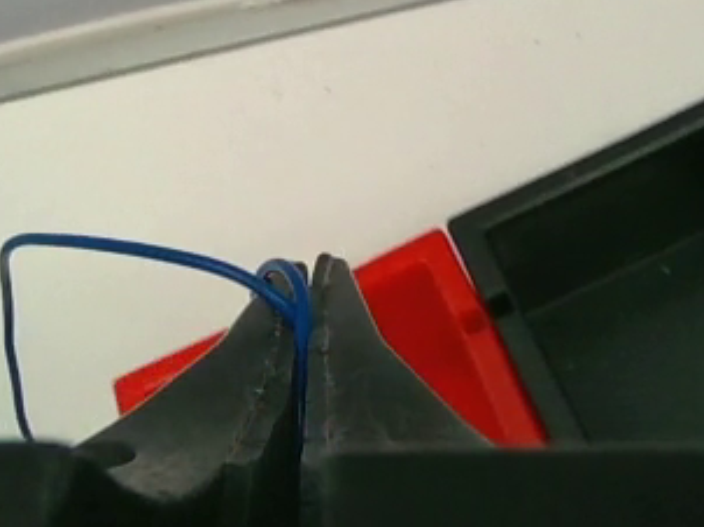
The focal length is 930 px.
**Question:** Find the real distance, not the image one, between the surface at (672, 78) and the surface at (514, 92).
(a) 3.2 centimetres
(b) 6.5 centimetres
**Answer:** (b)

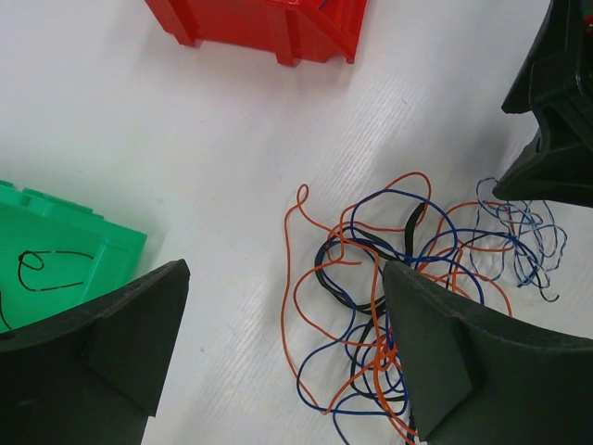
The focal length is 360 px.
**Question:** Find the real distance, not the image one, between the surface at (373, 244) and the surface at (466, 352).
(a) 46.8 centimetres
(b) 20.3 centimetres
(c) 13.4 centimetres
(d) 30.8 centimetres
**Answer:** (b)

